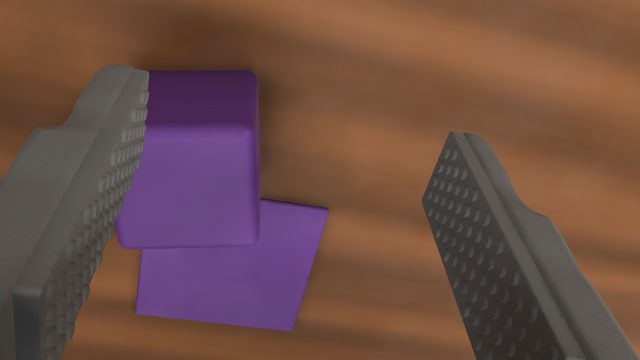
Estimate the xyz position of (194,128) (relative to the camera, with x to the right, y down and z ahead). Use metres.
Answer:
(-0.039, -0.016, 0.181)

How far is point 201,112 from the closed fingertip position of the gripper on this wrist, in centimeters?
5.5

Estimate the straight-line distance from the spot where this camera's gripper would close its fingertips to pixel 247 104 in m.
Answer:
0.055

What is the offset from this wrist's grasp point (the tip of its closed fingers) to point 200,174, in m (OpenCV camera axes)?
(-0.033, 0.011, 0.043)

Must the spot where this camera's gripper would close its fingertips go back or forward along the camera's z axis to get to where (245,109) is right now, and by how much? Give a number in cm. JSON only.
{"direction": "forward", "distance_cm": 4.6}

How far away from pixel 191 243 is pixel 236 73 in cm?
6.5

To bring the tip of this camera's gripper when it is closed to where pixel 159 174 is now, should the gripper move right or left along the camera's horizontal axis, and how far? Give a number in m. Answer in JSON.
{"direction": "left", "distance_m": 0.046}

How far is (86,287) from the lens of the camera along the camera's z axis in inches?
3.80

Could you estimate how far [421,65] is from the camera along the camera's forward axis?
0.227 m

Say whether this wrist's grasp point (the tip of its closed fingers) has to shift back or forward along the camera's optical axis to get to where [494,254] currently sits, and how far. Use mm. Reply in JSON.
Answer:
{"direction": "back", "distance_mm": 36}

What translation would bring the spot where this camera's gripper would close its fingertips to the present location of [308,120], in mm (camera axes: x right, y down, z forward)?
(1, -12, 91)

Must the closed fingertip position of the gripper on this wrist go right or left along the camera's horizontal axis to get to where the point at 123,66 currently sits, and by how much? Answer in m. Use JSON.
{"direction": "left", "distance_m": 0.037}

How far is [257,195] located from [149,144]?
4.0 centimetres

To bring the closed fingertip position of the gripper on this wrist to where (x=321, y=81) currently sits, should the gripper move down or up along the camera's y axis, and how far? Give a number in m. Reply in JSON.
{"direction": "up", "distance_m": 0.026}

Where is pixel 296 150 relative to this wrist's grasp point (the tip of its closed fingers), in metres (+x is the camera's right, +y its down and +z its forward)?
(-0.004, 0.000, 0.099)

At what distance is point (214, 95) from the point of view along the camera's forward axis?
7.88 inches

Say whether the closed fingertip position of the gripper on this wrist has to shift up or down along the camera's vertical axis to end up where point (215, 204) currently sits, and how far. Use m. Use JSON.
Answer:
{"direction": "down", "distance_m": 0.021}

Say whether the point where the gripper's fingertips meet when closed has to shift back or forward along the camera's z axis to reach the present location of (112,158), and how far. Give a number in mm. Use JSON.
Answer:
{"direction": "back", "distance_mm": 44}

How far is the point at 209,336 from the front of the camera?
30.2 centimetres

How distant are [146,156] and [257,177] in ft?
0.122
